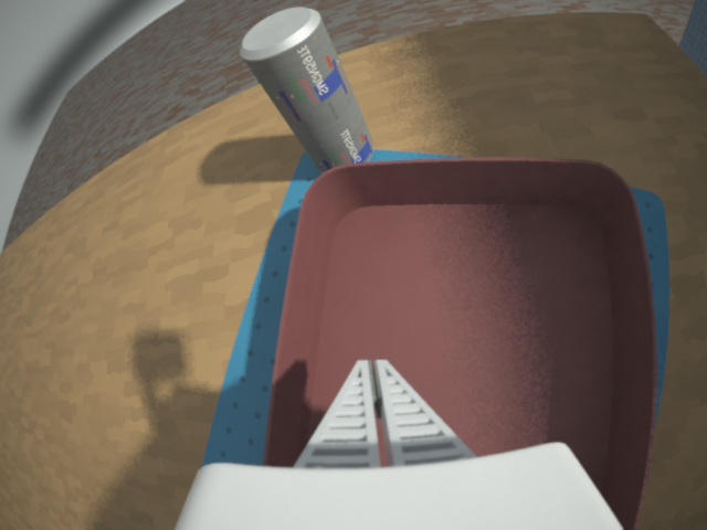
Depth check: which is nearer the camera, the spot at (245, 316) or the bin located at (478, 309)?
bin located at (478, 309)
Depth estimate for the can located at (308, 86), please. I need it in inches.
7.2
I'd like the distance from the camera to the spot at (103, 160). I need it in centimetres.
203.5
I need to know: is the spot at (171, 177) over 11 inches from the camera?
Yes
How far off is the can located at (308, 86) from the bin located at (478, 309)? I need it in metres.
0.173
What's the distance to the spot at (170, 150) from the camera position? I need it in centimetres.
37.4
